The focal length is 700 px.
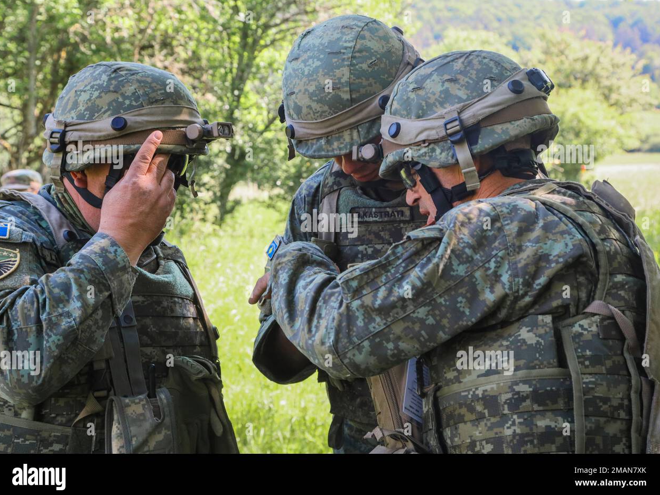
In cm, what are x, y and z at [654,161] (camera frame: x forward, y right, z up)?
(4222, 1954, 519)

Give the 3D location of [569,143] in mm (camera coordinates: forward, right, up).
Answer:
(21043, 7202, 3125)

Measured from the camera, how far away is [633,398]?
218 cm

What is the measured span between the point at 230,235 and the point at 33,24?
447 centimetres

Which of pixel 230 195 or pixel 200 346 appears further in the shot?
pixel 230 195

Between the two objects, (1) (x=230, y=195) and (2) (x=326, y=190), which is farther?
(1) (x=230, y=195)

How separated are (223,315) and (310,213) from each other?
3815 millimetres

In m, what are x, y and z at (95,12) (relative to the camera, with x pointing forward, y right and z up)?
(11.16, -3.74, 3.74)

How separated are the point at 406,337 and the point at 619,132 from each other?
26064mm

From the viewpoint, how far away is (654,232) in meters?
10.3

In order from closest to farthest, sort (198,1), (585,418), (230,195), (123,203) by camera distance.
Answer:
1. (585,418)
2. (123,203)
3. (198,1)
4. (230,195)

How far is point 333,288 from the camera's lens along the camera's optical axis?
233 centimetres

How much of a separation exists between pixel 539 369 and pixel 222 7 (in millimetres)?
10143

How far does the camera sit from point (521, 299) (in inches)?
86.5

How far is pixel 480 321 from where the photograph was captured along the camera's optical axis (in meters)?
2.28

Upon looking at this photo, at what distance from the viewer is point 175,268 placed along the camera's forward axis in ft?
10.1

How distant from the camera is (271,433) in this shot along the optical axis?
4.99m

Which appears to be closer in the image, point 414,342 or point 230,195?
point 414,342

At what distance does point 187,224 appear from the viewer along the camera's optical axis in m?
11.1

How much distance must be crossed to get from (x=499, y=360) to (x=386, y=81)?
58.1 inches

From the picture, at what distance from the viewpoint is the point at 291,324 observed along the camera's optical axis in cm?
236

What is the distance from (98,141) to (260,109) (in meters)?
9.07

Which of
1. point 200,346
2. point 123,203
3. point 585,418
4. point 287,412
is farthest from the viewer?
point 287,412
